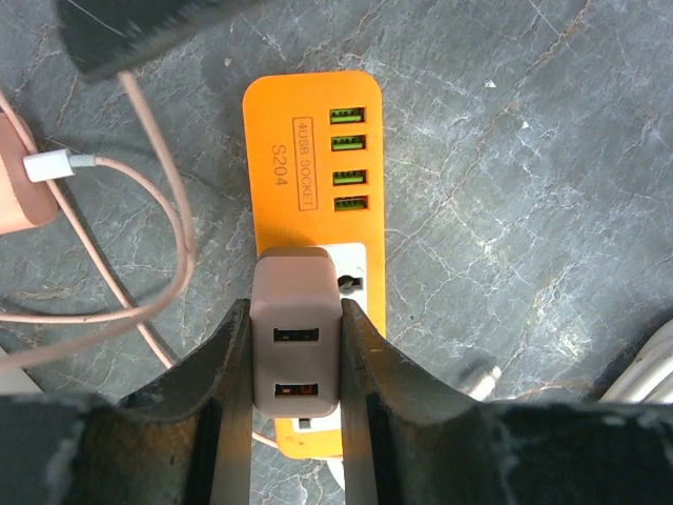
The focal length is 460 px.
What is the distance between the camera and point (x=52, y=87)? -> 17 cm
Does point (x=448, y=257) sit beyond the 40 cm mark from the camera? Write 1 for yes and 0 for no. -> 0
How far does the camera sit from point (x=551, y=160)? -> 21 cm
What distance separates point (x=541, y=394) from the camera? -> 24 cm
